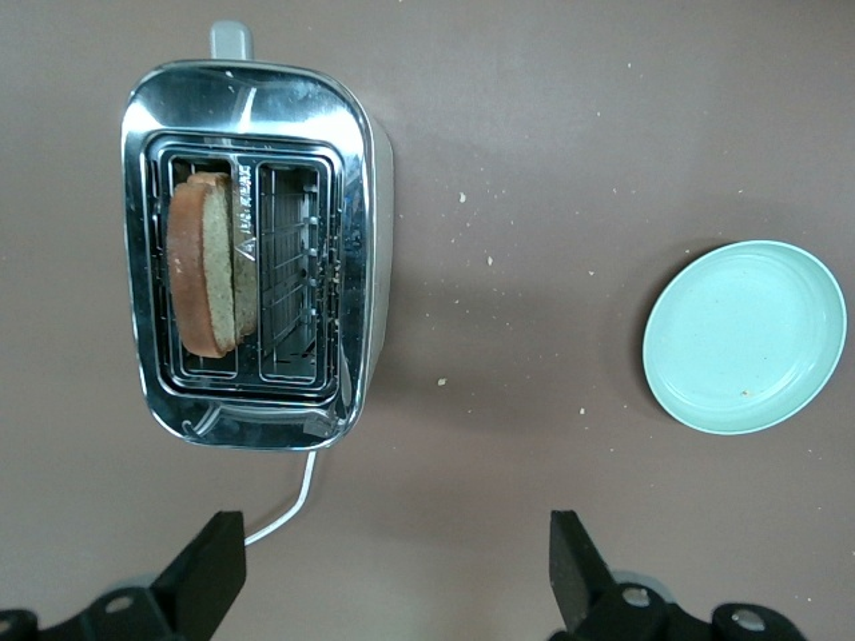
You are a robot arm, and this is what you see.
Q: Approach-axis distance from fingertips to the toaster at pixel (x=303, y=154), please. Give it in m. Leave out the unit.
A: 0.153
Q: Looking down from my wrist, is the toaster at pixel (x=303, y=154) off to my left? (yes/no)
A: yes
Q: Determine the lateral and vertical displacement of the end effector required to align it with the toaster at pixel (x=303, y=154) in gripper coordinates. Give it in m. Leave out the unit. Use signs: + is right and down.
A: [-0.065, -0.151]
